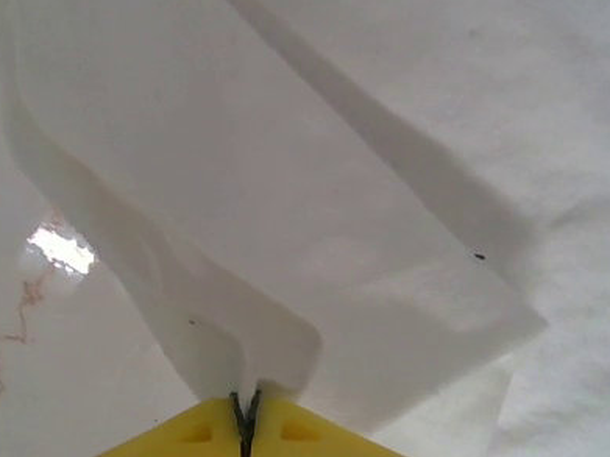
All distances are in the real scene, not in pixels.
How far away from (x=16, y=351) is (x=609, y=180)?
167mm

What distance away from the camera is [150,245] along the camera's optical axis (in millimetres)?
165

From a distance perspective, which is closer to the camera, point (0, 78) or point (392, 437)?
point (0, 78)

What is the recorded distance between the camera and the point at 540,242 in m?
0.17

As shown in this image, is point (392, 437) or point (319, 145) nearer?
point (319, 145)

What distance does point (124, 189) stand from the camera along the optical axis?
6.25 inches

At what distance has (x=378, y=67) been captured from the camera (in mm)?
149

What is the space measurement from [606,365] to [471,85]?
8.8 cm

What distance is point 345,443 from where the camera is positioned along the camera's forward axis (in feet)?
0.25

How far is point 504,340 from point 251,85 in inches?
3.82

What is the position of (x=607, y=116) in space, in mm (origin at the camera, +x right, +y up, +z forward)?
(73, 27, 155)

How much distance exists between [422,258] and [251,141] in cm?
5.4

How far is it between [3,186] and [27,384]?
62 mm

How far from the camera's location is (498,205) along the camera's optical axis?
0.16 meters

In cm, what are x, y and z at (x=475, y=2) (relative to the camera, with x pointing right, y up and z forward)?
(3.9, 5.3, 14.5)

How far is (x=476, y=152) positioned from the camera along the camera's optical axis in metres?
0.16

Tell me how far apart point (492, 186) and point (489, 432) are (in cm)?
7.4

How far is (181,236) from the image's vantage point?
0.16m

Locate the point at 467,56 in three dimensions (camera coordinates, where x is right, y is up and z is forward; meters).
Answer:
(0.038, 0.041, 0.149)

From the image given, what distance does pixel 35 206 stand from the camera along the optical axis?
0.16m
